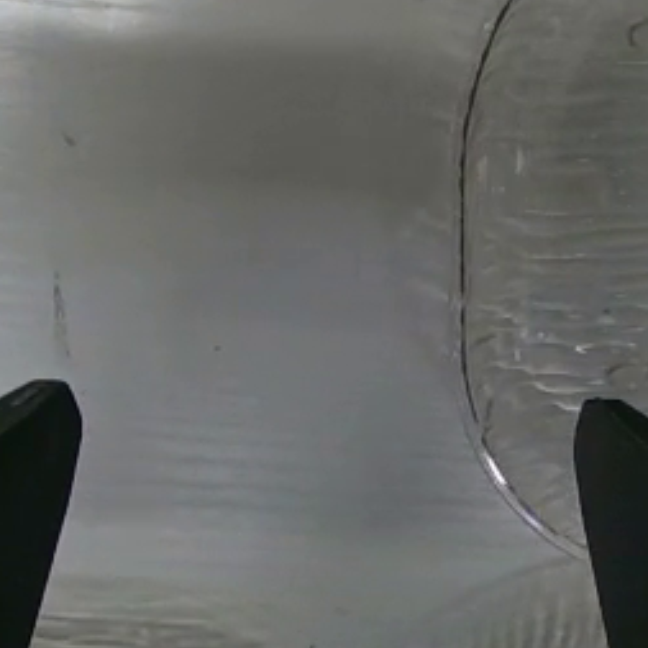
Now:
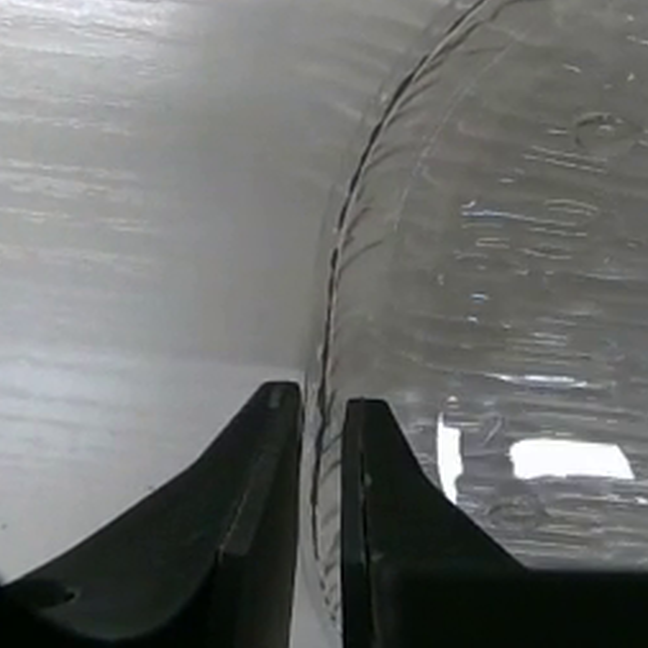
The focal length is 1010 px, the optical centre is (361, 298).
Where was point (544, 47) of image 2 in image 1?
out of view
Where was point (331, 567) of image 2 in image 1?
on the gripper
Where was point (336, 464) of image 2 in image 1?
on the gripper
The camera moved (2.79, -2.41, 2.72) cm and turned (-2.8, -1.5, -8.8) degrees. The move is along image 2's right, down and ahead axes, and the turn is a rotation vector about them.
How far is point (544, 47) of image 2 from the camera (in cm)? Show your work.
In image 1: out of view, so can't triangulate
Estimated depth ≈ 14.0 cm
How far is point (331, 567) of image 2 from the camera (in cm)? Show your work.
In image 1: it moves with the camera, so can't triangulate
Estimated depth ≈ 8.2 cm
